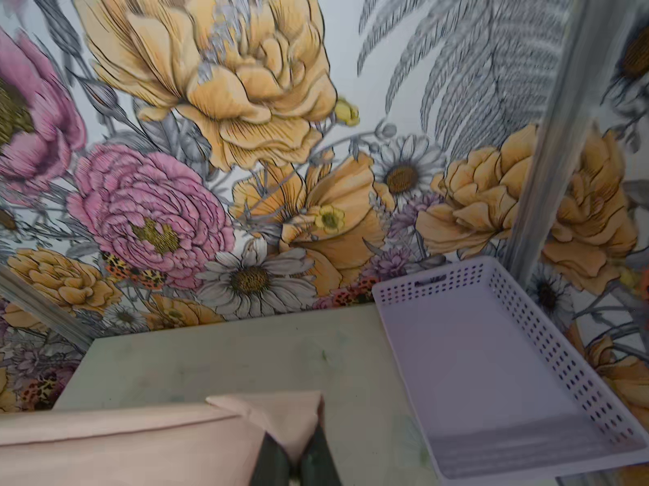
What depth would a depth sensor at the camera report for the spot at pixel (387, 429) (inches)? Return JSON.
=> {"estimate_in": 19.0}
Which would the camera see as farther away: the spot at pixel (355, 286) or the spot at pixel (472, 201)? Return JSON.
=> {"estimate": "spot at pixel (355, 286)"}
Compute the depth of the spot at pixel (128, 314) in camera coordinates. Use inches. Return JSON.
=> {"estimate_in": 29.0}
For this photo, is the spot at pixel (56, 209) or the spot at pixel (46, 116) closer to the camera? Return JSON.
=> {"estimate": "spot at pixel (46, 116)"}
